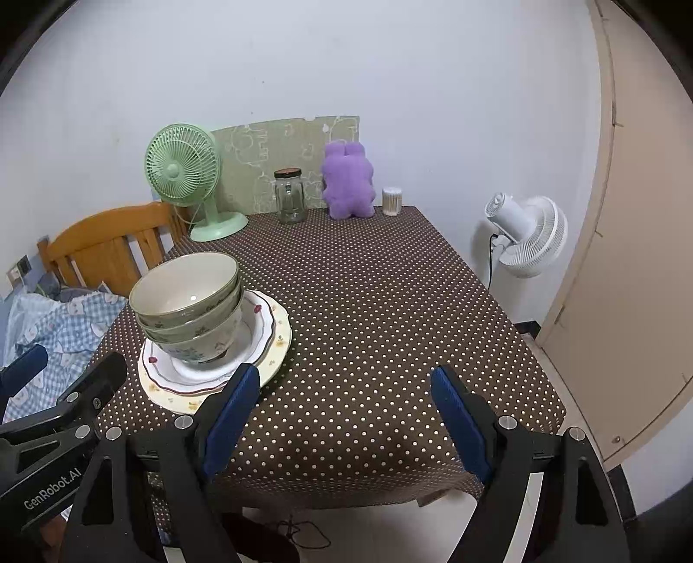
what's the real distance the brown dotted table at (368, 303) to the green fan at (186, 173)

0.486 m

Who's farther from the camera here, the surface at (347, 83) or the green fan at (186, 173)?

the surface at (347, 83)

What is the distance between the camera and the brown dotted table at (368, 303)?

0.405 m

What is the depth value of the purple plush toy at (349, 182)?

0.638 m

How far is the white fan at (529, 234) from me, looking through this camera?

0.647 m

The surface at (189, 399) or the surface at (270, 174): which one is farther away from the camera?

the surface at (270, 174)

